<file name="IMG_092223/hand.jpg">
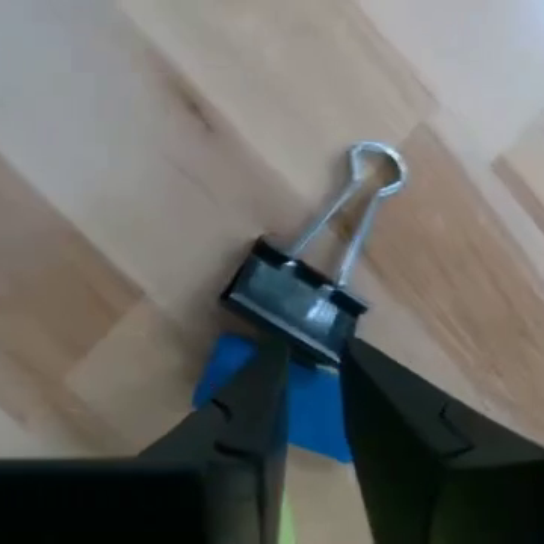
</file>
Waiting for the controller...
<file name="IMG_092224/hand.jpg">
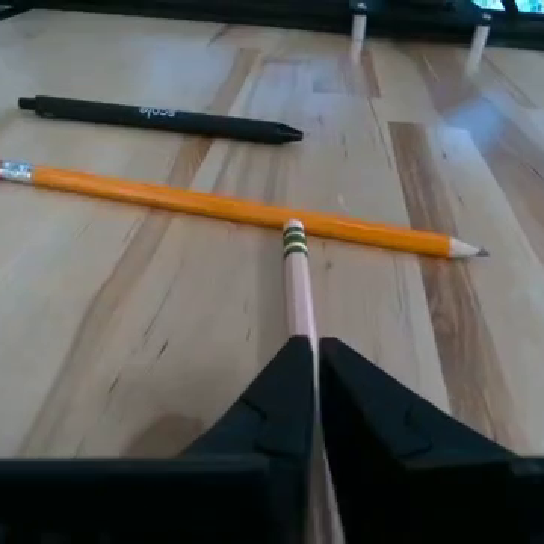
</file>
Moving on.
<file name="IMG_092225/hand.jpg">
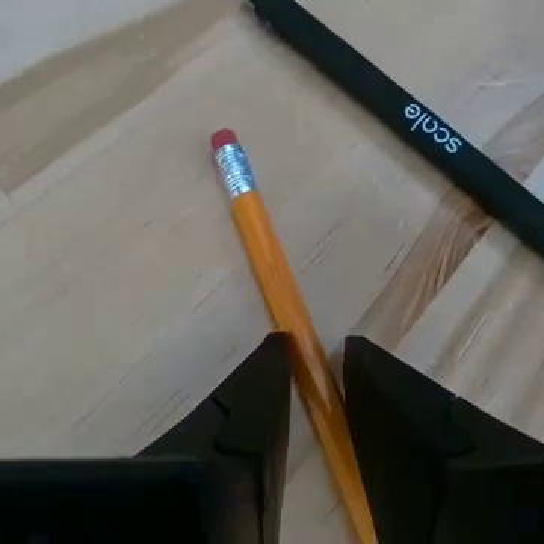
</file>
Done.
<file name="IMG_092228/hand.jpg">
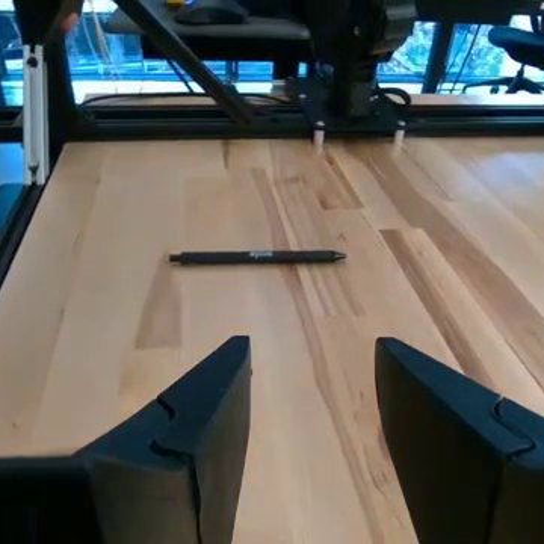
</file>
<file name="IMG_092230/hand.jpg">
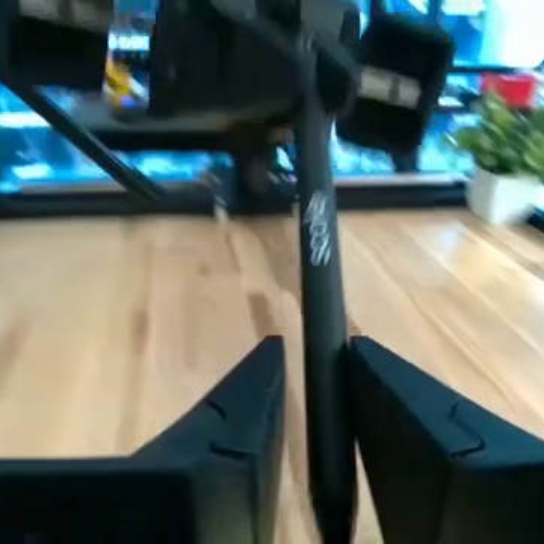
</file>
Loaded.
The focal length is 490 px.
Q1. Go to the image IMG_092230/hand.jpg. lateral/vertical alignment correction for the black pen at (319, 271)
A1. Slide 0.000 meters left and 0.017 meters up.

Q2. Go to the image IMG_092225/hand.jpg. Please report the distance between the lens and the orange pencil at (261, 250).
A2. Roughly 0.095 meters.

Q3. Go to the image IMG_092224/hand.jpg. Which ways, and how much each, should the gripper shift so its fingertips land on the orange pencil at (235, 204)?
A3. Approximately 0.027 meters left, 0.011 meters up and 0.105 meters forward.

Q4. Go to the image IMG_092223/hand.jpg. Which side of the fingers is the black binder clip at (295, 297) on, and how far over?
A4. Should be 0.005 meters left.

